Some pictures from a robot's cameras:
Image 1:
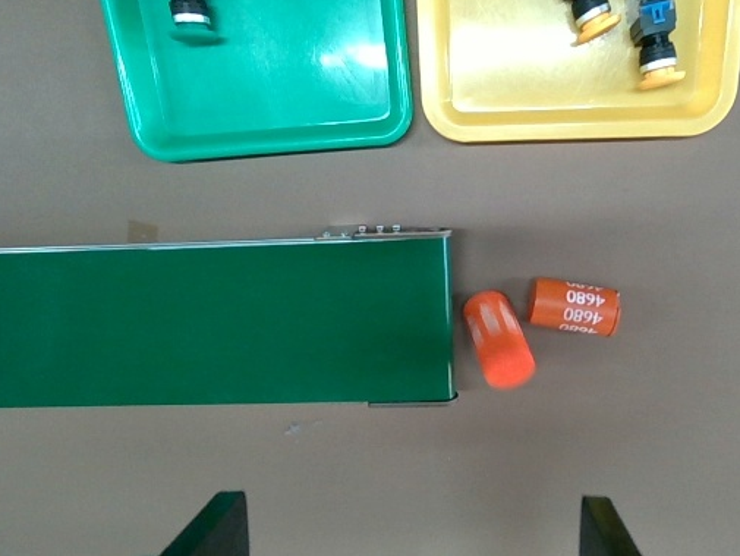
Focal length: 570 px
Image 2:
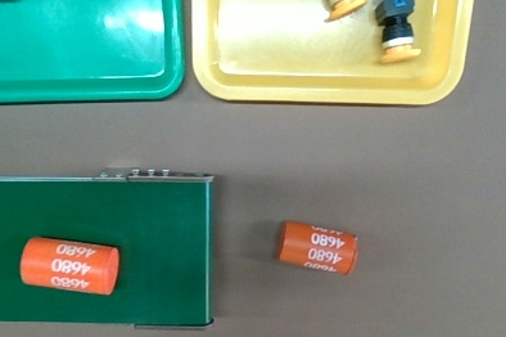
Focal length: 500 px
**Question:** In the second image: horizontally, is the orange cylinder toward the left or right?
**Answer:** Left

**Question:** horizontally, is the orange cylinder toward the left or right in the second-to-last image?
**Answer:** Right

